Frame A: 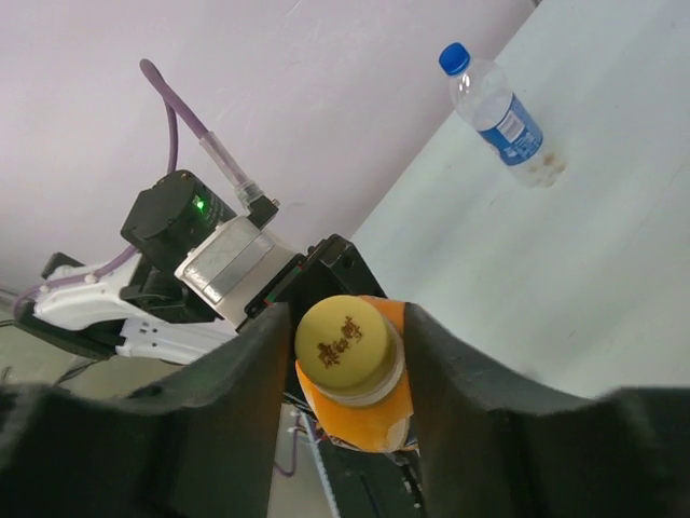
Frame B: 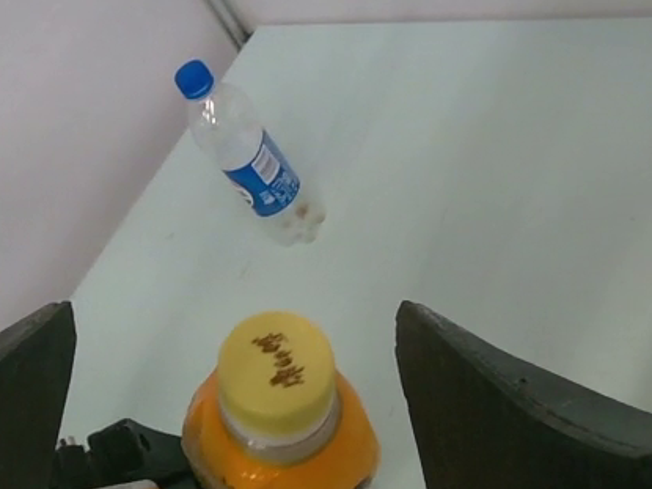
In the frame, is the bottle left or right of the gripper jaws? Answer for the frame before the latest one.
right
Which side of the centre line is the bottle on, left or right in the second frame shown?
left
